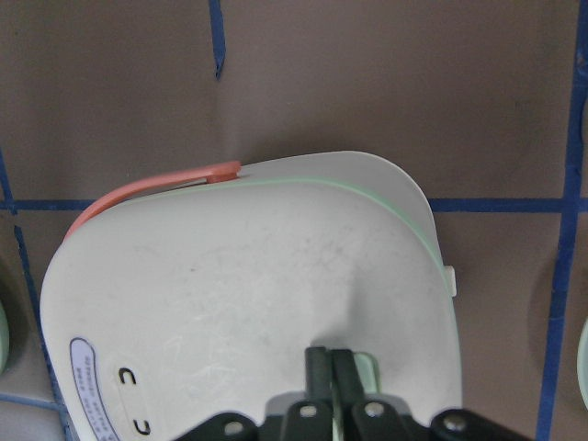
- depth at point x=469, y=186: 299 mm
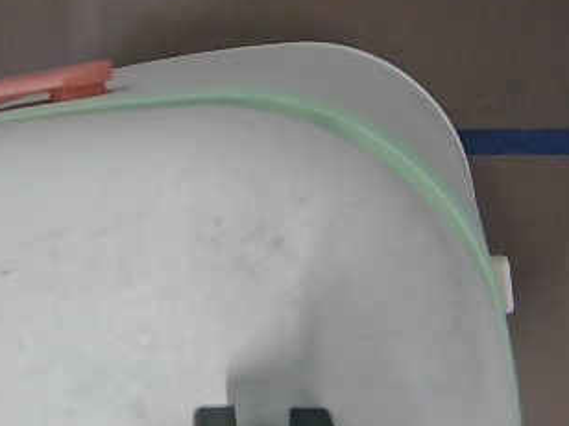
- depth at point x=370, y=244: 164 mm
